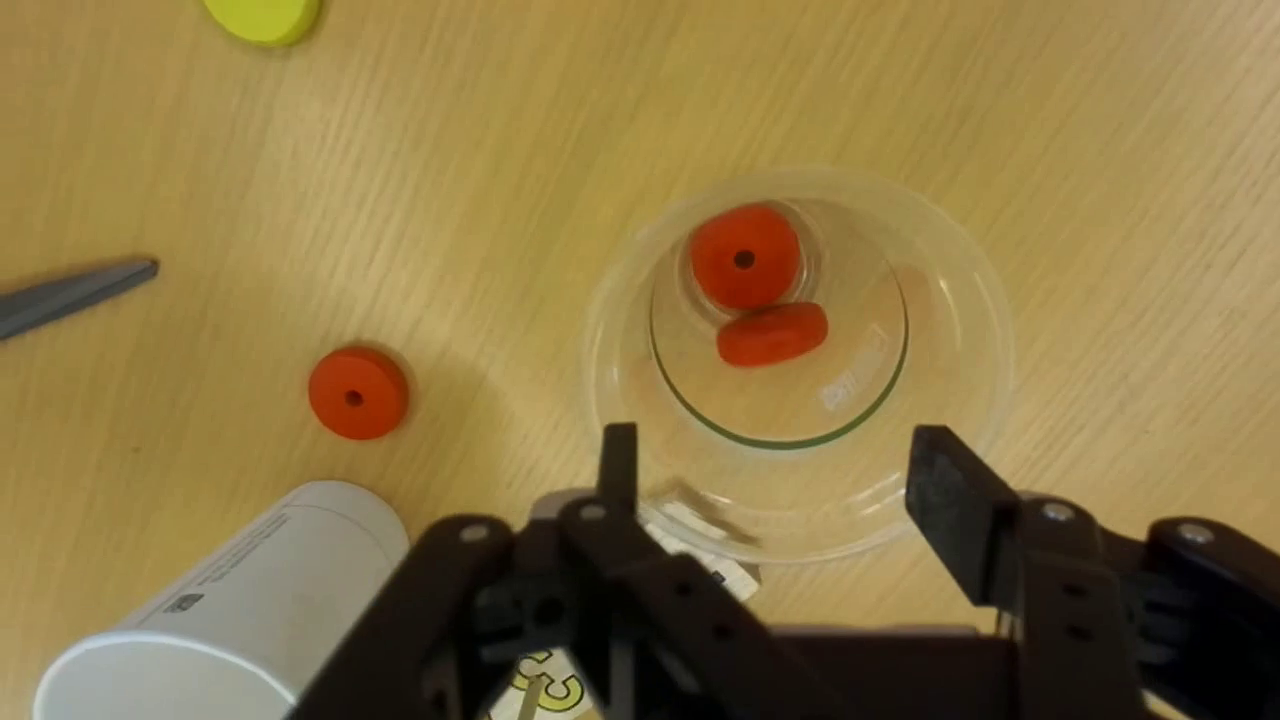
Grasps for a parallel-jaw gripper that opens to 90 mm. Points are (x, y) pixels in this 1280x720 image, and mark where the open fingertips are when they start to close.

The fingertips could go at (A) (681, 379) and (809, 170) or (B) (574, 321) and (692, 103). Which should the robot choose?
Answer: A

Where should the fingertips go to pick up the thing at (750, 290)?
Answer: [[677, 308], [835, 256]]

